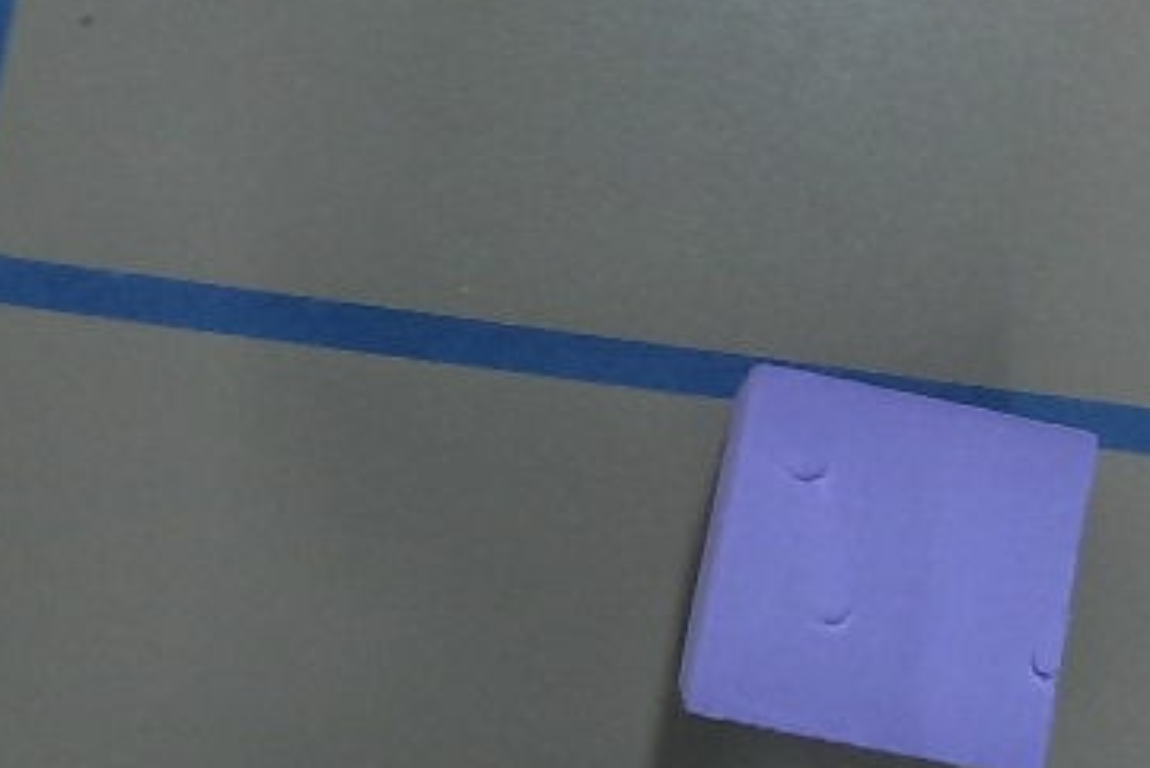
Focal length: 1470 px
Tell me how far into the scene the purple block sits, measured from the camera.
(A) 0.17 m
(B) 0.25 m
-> (B)
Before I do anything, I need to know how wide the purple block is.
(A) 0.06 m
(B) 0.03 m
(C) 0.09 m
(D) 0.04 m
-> (A)
